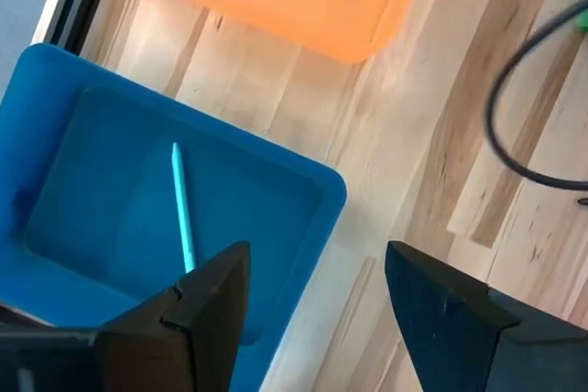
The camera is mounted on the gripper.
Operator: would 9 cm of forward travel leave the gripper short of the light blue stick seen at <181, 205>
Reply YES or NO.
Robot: YES
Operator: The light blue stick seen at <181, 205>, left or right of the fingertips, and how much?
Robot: left 107 mm
